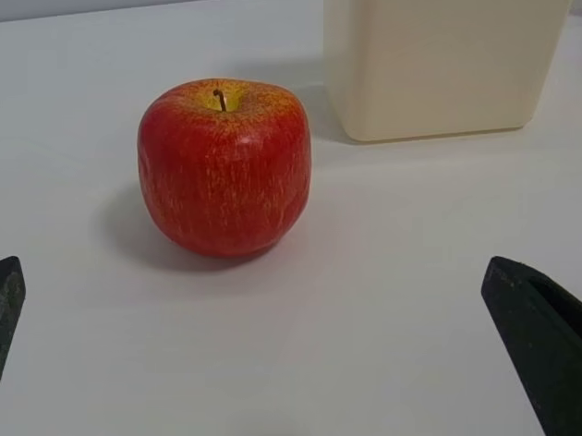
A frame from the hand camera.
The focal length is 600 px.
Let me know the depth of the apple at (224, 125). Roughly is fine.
approx. 0.23 m
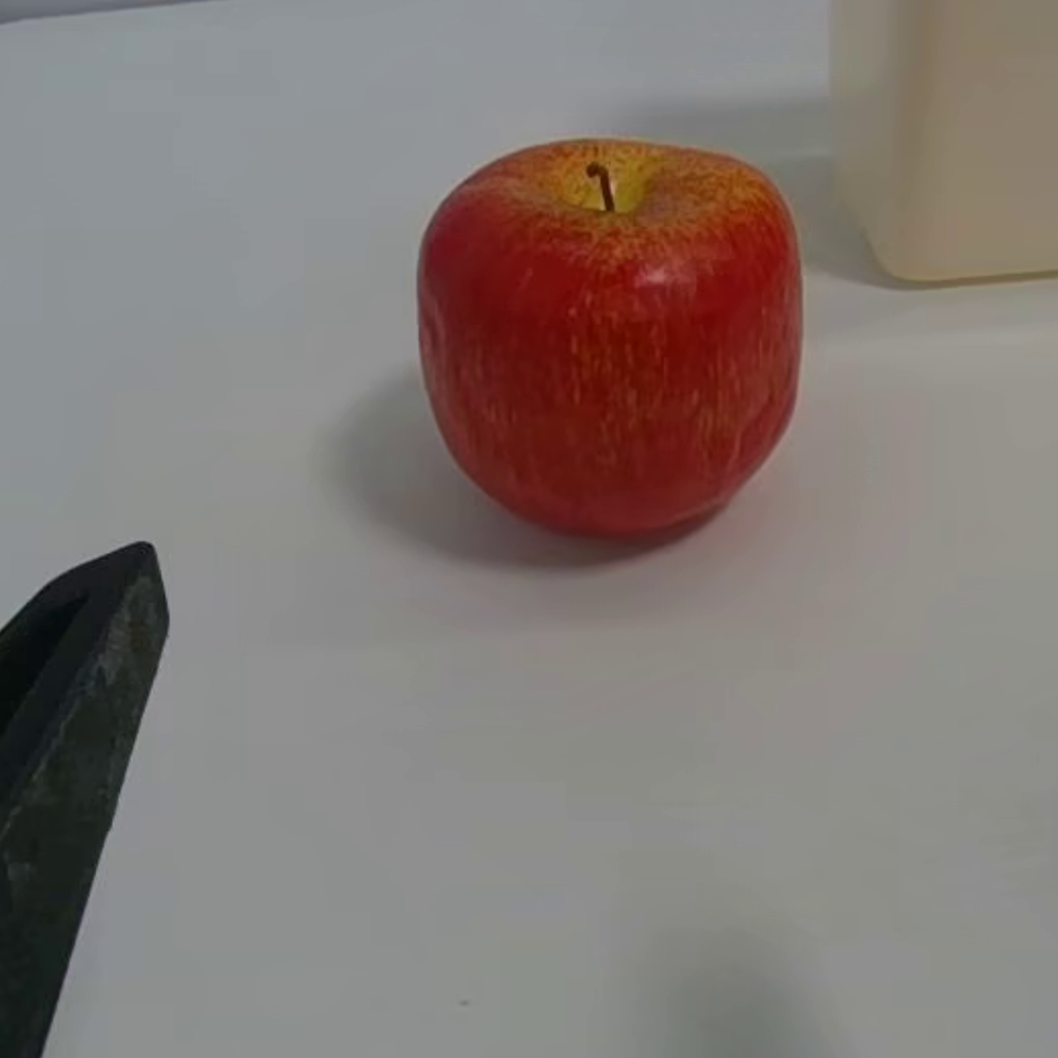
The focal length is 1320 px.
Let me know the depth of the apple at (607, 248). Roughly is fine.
approx. 0.23 m
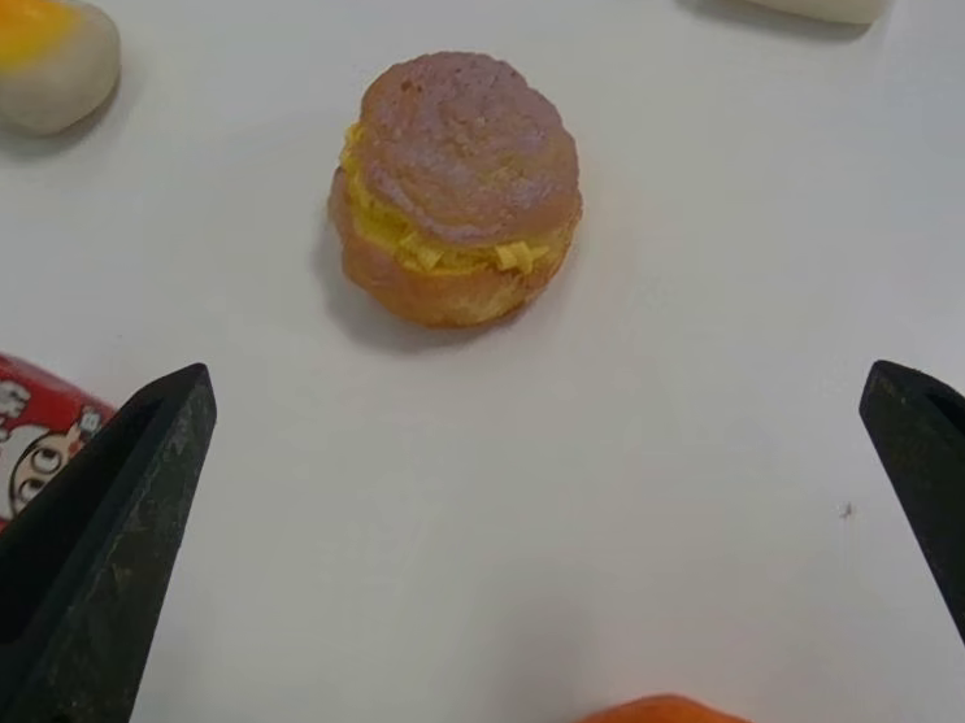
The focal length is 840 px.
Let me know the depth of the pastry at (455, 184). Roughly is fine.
approx. 0.22 m
